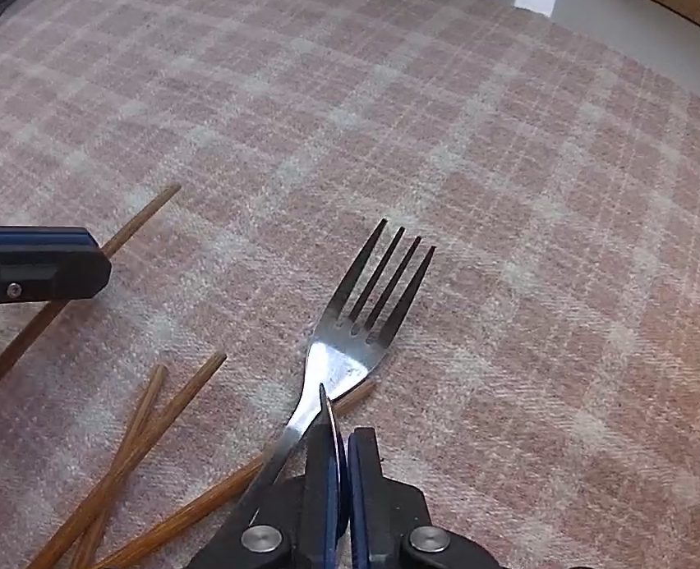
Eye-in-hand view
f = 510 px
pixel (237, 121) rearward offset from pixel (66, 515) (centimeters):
8.1
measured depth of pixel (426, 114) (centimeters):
21.9
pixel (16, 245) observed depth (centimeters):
13.5
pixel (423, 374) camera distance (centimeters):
16.2
